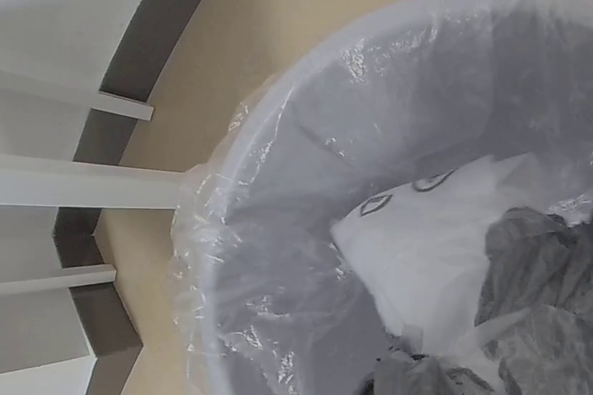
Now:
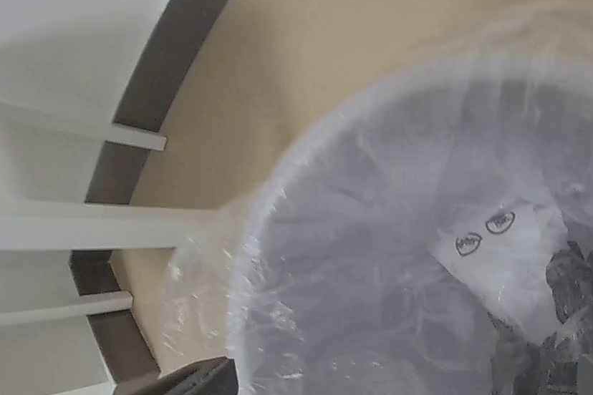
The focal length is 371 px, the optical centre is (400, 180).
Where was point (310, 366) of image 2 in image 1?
[282, 325]
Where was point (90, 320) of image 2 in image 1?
[72, 292]
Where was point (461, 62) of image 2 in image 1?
out of view
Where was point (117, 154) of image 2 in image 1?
[104, 123]
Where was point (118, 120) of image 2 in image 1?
[105, 88]
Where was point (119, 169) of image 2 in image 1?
[106, 138]
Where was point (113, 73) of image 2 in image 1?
[102, 40]
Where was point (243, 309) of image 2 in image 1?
[217, 250]
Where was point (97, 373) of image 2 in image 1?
[77, 347]
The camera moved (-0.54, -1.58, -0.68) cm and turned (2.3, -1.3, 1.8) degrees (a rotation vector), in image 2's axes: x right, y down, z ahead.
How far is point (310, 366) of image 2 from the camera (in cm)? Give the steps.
Match in image 1: (282, 325)
Lens distortion: too large to triangulate
Estimated depth: about 17.2 cm
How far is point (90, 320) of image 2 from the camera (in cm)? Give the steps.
Match in image 1: (72, 292)
Lens distortion: too large to triangulate
Estimated depth: about 54.4 cm
